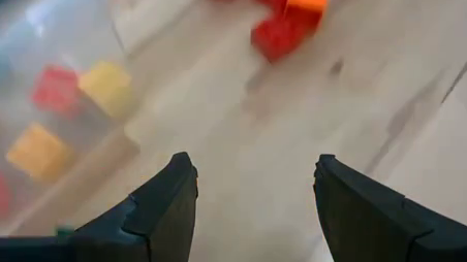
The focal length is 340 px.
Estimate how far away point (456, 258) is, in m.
0.048
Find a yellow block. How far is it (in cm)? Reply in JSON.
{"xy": [104, 83], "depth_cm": 25.0}
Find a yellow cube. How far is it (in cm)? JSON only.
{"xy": [40, 154], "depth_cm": 24.1}
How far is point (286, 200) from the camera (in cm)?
24.7
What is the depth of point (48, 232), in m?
0.242
